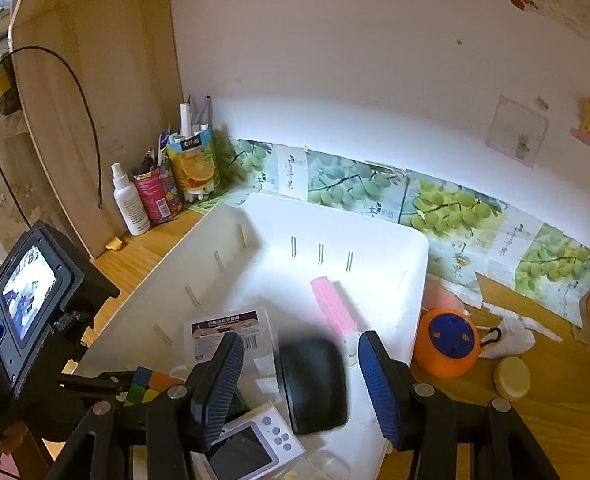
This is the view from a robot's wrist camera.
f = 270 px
<question>how far is it the orange round case at [448, 349] to the cream lid at [514, 377]
Options: 4.2 inches | 2.0 inches</question>
<answer>4.2 inches</answer>
<question>Estimate how far the spot at [206, 81] lies from the spot at [365, 314] in the physical scene.
Options: 18.1 inches | 8.9 inches</question>
<answer>18.1 inches</answer>
<question>How far does the camera sit from the spot at [206, 81]?
Options: 23.0 inches | 16.4 inches</question>
<answer>16.4 inches</answer>
